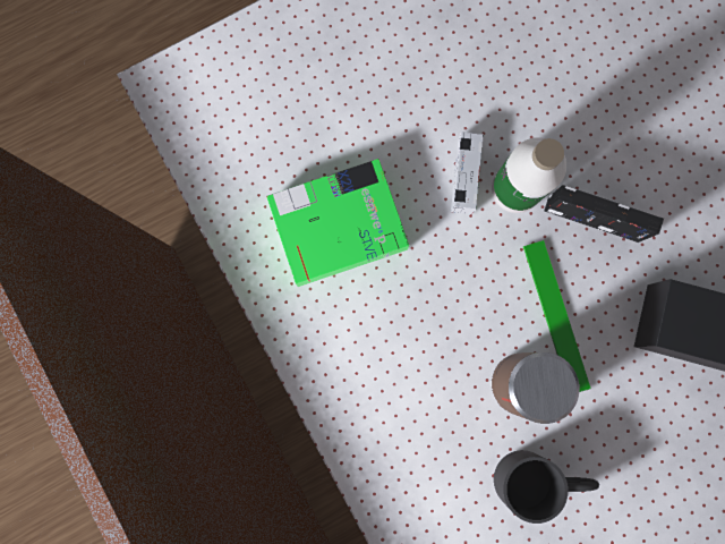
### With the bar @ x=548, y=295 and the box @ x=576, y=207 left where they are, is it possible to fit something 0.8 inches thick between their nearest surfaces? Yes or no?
Yes

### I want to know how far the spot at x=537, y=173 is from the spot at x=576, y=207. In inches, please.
3.9

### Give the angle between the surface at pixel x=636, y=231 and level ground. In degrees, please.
89

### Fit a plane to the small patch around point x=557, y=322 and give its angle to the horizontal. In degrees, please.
0

